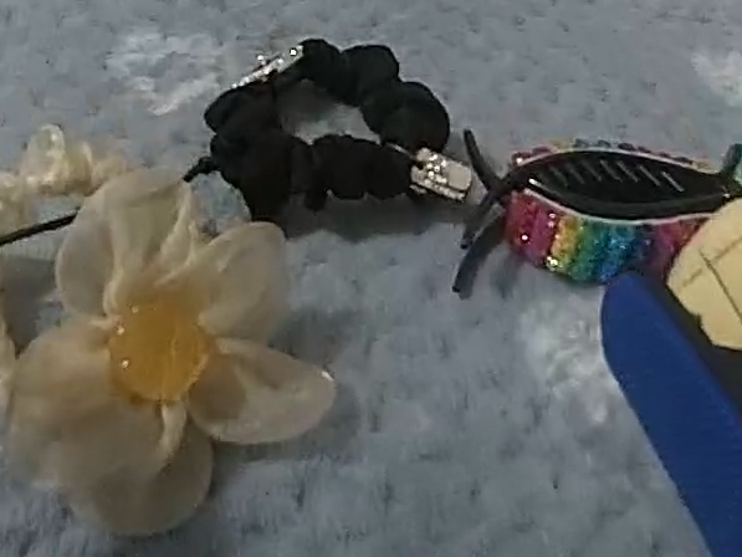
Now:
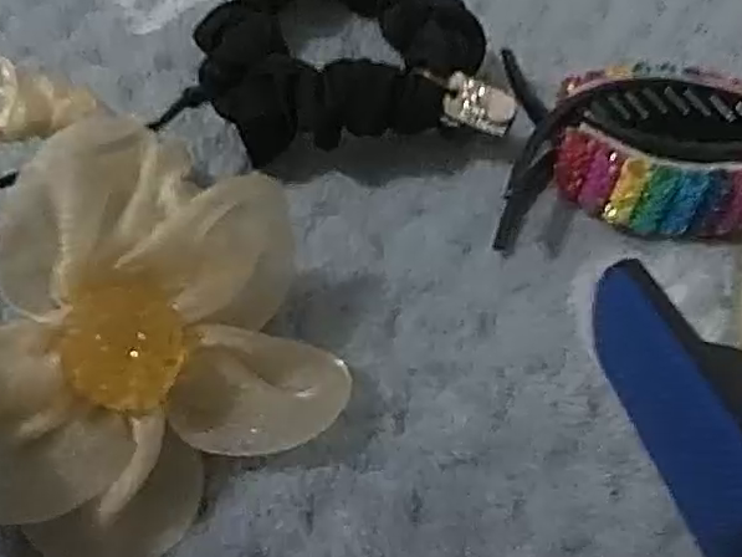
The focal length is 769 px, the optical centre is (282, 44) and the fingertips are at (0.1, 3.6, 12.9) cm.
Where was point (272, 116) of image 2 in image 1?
[271, 177]
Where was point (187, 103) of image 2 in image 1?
[200, 170]
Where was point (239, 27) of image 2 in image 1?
[242, 110]
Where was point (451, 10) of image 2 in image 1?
[421, 98]
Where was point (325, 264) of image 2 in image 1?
[314, 300]
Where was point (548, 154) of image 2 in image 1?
[500, 215]
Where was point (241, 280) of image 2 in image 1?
[250, 305]
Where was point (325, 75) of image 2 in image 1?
[314, 147]
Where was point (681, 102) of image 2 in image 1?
[614, 171]
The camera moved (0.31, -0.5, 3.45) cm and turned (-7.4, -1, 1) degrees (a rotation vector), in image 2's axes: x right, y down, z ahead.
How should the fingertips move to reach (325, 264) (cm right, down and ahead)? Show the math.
Same point in image 1: (314, 300)
Lens distortion: too large to triangulate
Depth ≈ 14.1 cm
Right of the camera = (x − centre x) × depth ÷ focal length = (325 − 282) × 14.1 ÷ 769 = 0.8 cm
Down from the camera = (y − centre y) × depth ÷ focal length = (264 − 44) × 14.1 ÷ 769 = 4.0 cm
From the fingertips = (right, down, depth) − fingertips = (0.8, 4.0, 14.1) − (0.1, 3.6, 12.9) = (0.7, 0.4, 1.2) cm
Between the fingers? maybe
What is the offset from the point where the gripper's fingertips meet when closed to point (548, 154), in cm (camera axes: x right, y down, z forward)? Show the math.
Same point in image 1: (500, 215)
Lens distortion: too large to triangulate
Depth ≈ 15.6 cm
Right of the camera ≈ 5.7 cm
Down from the camera ≈ 2.3 cm
From the fingertips = (right, down, depth) − fingertips = (5.7, 2.3, 15.6) − (0.1, 3.6, 12.9) = (5.6, -1.3, 2.7) cm
Between the fingers? no
